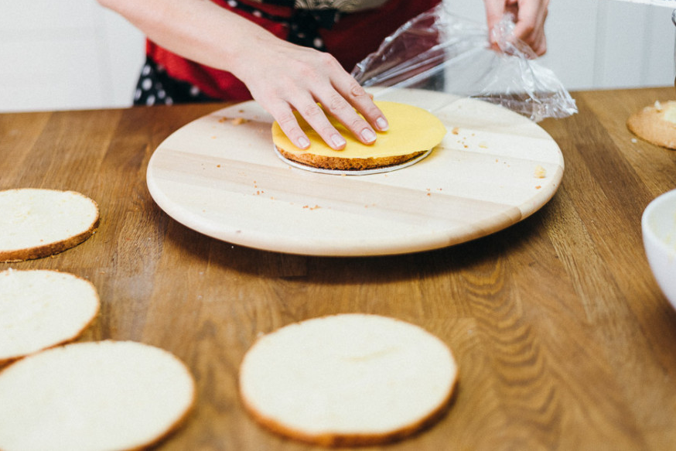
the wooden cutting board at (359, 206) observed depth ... 937 millimetres
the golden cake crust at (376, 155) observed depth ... 998 millimetres
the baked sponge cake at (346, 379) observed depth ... 766 millimetres
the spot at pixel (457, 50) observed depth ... 1273 millimetres
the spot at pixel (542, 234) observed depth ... 951 millimetres
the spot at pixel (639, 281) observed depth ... 877 millimetres
